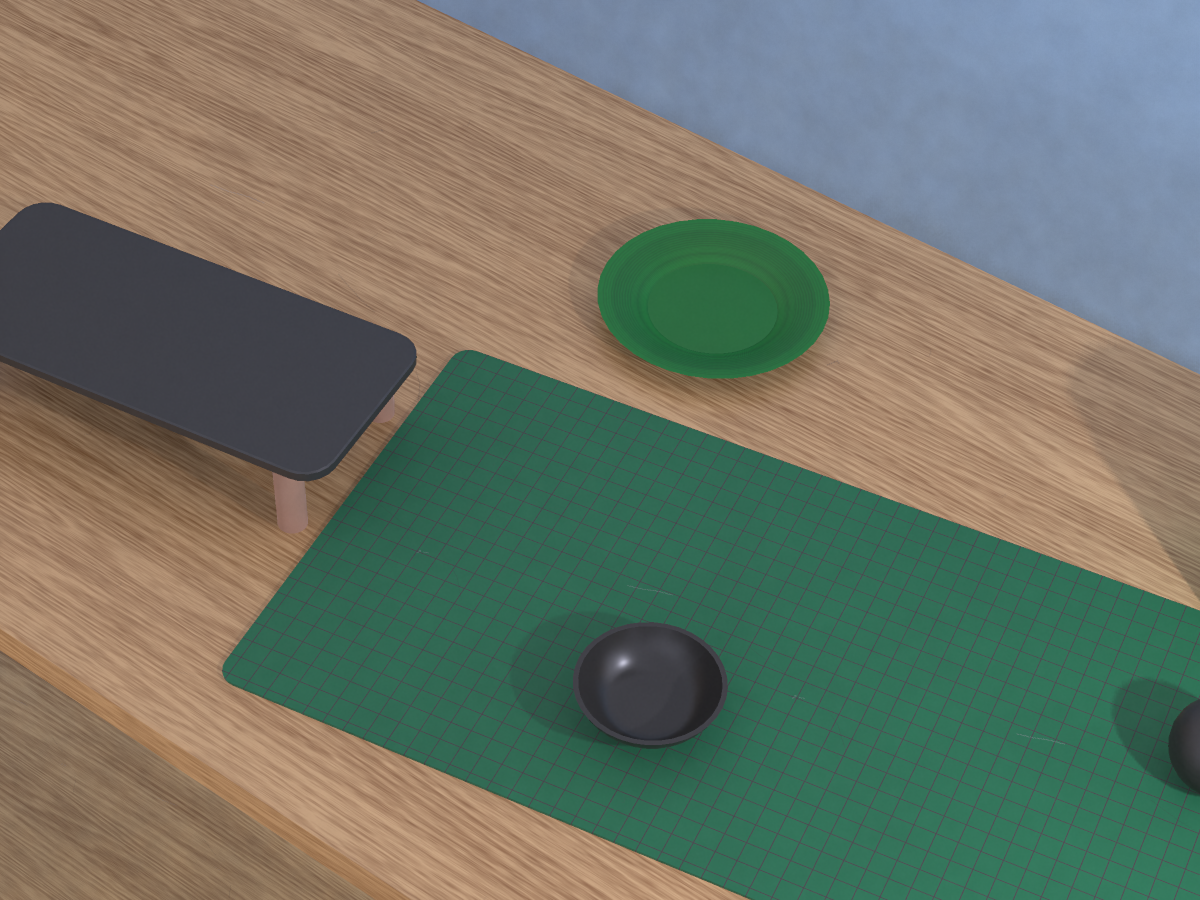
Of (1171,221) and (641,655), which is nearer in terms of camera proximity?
(641,655)

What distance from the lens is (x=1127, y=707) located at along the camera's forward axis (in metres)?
1.406

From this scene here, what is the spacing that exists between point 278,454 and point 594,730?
247mm

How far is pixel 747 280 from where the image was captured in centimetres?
164.0

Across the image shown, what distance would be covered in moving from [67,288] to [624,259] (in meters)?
0.364

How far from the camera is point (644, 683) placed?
1.403 m

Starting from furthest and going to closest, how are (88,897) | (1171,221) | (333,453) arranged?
(88,897) > (1171,221) > (333,453)

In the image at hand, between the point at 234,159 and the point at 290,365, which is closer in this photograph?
the point at 290,365

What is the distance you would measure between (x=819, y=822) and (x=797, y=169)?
90.3 cm

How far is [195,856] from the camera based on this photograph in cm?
216.2

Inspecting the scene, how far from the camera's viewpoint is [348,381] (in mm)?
1482

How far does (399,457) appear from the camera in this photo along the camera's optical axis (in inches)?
59.99

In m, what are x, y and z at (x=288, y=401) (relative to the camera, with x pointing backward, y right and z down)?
(-1.469, -0.185, -0.029)

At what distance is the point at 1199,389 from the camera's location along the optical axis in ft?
5.205

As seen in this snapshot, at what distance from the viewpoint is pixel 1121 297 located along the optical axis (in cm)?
199.2

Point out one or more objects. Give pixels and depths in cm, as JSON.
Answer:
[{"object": "bowl", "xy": [650, 684], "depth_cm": 140.3}]

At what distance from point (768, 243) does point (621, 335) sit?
136 mm

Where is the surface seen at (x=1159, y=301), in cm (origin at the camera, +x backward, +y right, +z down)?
(-197.0, 44.7, -11.9)
